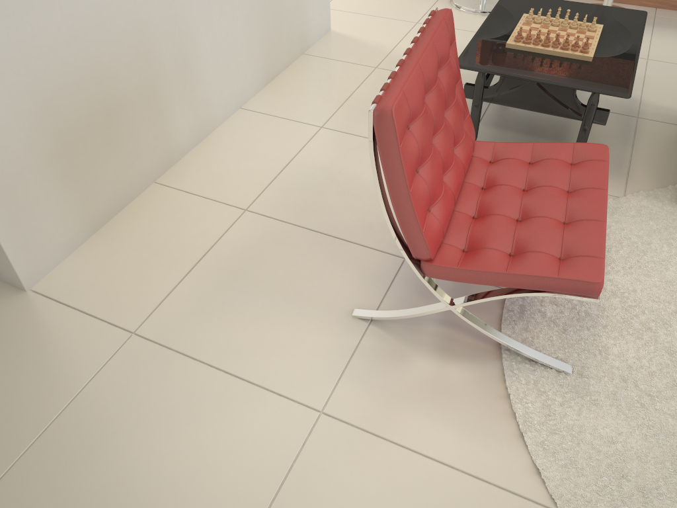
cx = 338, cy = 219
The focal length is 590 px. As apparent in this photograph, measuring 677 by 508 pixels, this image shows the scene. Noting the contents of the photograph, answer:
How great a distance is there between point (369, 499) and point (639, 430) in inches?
30.8

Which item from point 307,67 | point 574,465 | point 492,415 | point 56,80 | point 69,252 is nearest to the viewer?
point 574,465

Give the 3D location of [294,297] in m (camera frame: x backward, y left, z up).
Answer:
(-2.05, 0.15, -0.27)

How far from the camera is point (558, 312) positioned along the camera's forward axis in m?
1.96

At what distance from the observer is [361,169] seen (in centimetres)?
262

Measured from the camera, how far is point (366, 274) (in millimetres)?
2125

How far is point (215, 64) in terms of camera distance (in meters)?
2.76

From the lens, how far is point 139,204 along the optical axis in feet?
8.08

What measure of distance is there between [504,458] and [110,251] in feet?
5.15

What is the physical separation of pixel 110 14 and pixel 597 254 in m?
1.82

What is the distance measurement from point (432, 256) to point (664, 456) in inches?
32.0

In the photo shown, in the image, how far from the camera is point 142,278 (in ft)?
7.01

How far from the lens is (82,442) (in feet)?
5.42

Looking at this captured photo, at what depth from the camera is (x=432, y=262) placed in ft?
5.59

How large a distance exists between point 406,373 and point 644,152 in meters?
1.66

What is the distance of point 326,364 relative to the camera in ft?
6.01

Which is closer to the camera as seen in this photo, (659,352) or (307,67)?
(659,352)

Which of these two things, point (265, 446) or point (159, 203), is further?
point (159, 203)

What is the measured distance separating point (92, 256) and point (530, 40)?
204cm

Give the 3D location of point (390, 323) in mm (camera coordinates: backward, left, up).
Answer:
(-1951, -173, -346)

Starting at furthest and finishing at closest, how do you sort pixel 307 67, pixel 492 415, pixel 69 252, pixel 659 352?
pixel 307 67
pixel 69 252
pixel 659 352
pixel 492 415

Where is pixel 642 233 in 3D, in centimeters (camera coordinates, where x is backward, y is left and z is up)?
(-224, -116, -6)
